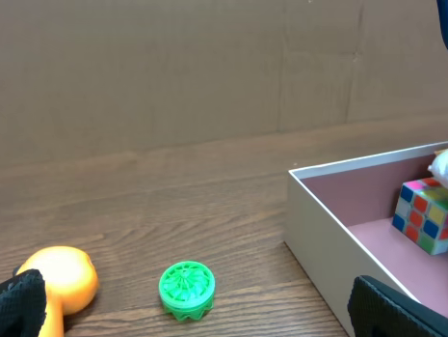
(1) Which vertical edge of the frame is not the closest one to the orange toy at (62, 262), left or right?
Solution: right
(2) If a perception system reported the coloured cube at (441, 221)'s side relative to the gripper in the camera view without error, which side would it report, right or left?
Solution: right
(3) If the arm picks up the coloured cube at (441, 221) and sets it down on the green cap at (186, 280), is its sideways motion in the image rightward?
Solution: no
(4) In a pixel editor, which arrow, left or right, would you hold to drag a marker placed on the green cap at (186, 280) over to the orange toy?
Solution: left
